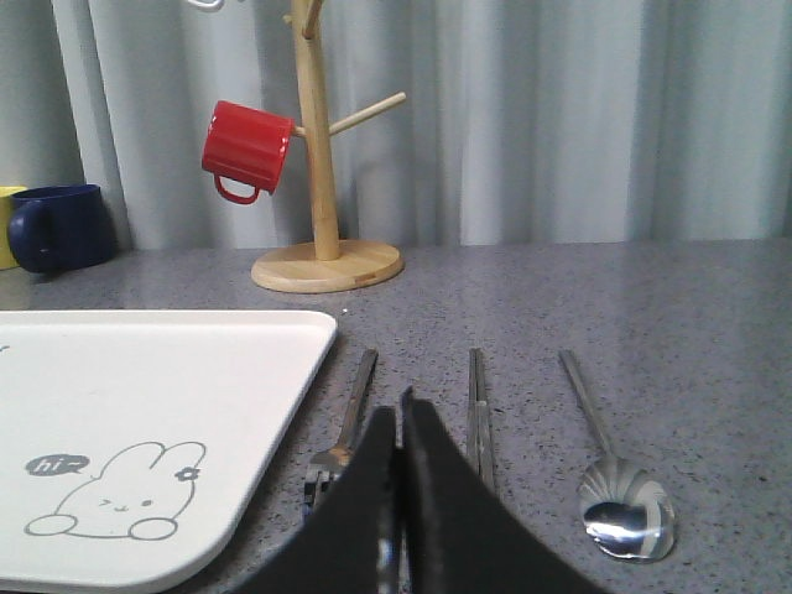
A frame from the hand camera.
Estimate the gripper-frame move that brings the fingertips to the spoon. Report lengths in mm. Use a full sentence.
Along the gripper's own axes, the spoon is offset from the fingertips by 91 mm to the right, 103 mm down and 101 mm forward.
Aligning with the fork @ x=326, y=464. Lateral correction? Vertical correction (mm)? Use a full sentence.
In the wrist camera view, aligning the jaws with the fork @ x=326, y=464 takes a move of 33 mm to the left and 96 mm down.
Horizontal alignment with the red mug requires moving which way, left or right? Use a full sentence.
The lateral correction needed for the red mug is to the left.
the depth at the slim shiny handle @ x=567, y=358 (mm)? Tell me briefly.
The depth of the slim shiny handle @ x=567, y=358 is 395 mm.
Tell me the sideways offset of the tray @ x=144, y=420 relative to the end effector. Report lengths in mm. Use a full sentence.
To be in line with the tray, the fingertips should slide 145 mm to the left.
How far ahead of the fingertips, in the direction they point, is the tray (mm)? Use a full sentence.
The approach depth from the fingertips to the tray is about 198 mm.
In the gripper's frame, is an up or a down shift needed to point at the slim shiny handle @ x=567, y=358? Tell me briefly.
Move the gripper down.
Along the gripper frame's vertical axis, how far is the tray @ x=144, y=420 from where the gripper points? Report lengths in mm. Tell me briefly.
Shift 123 mm down.
